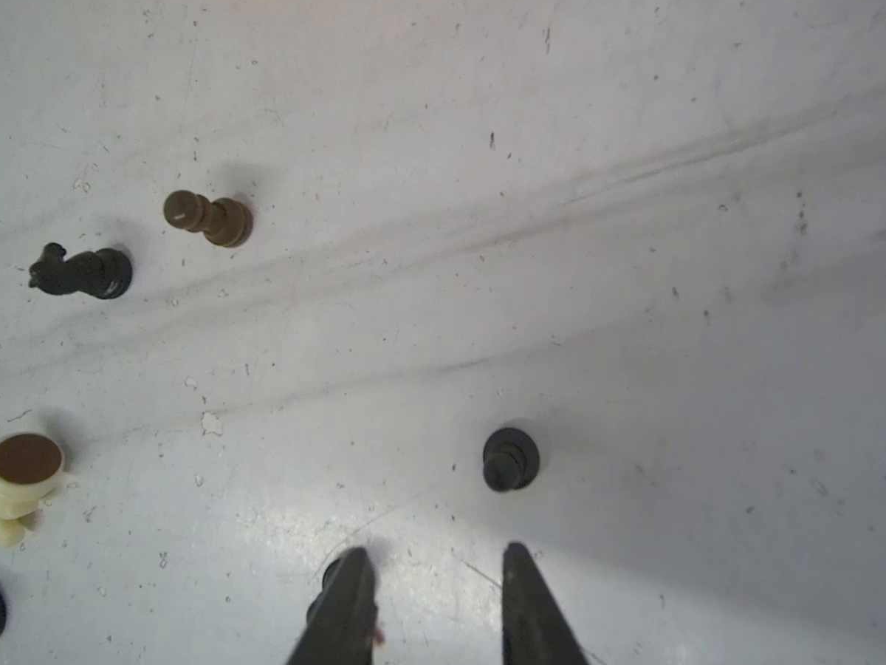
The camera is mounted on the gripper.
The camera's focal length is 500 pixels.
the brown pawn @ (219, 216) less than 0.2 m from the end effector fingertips Yes
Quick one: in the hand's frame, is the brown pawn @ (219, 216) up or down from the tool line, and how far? Up: 0.037 m
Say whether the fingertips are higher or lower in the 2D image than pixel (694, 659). Higher
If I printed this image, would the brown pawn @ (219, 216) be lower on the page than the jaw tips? No
